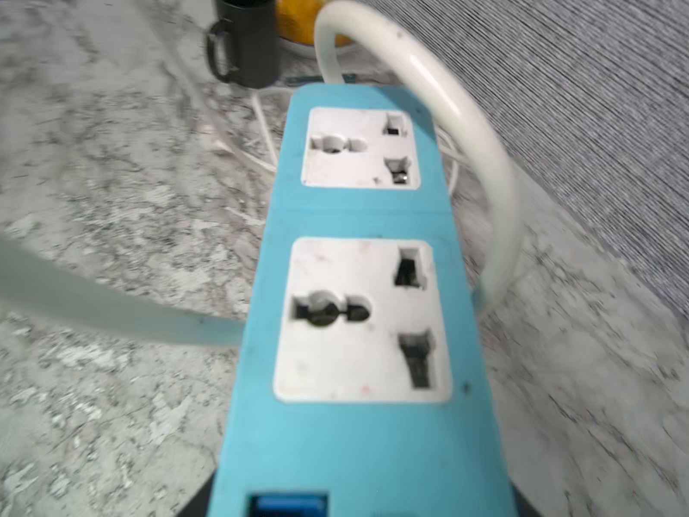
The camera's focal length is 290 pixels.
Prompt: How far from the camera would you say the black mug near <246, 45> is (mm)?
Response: 406

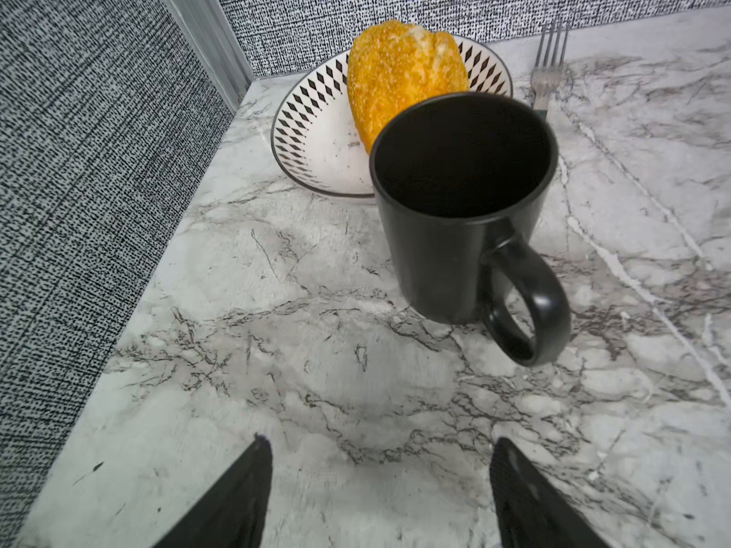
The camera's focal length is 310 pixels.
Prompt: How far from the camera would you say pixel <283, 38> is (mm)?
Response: 412

